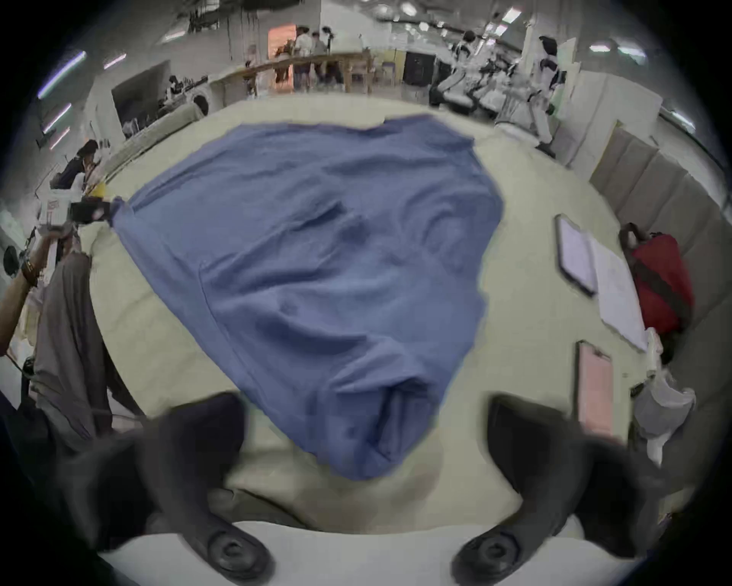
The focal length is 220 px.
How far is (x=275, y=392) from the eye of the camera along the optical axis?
0.123 meters

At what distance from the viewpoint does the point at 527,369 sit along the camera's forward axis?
141mm

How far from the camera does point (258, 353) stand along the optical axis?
135 mm

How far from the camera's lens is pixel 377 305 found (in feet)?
0.535

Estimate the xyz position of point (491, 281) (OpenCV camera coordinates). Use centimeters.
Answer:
(11.9, -1.1, 18.4)

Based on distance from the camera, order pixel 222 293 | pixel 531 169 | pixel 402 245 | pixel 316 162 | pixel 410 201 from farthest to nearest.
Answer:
pixel 531 169, pixel 316 162, pixel 410 201, pixel 402 245, pixel 222 293

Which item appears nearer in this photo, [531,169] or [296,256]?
[296,256]

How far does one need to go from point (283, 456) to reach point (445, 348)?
13.3cm

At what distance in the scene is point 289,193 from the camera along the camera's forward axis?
0.231 metres

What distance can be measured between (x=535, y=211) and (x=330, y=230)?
0.328m

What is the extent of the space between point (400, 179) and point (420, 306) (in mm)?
187

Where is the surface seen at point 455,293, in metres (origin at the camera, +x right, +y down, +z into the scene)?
(0.075, 0.000, 0.174)

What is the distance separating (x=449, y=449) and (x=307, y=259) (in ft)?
0.592

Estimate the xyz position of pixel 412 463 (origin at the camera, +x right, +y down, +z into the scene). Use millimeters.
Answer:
(29, 107, 107)

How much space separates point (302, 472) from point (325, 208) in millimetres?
229

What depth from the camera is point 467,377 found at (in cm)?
13.8

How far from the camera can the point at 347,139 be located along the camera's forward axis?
33.5cm

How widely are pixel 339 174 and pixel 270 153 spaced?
162 millimetres

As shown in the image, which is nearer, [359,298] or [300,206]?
[359,298]

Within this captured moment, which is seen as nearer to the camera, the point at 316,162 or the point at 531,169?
the point at 316,162

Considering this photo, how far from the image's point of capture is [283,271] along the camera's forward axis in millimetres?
169

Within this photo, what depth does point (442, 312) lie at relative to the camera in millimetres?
163

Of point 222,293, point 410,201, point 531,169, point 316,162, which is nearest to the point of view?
point 222,293
